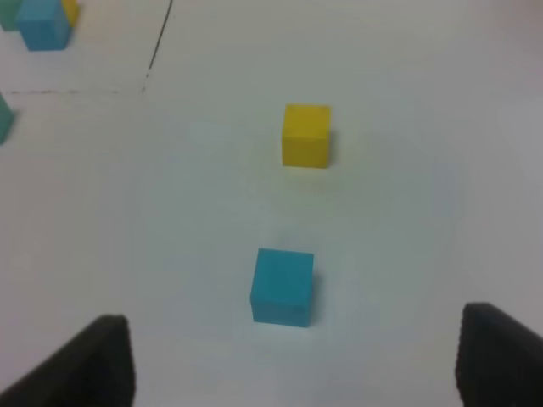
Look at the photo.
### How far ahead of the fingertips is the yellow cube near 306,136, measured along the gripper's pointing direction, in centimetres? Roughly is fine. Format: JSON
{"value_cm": 32}

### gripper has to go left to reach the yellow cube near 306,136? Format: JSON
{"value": false}

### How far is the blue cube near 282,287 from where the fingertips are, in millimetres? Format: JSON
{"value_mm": 222}

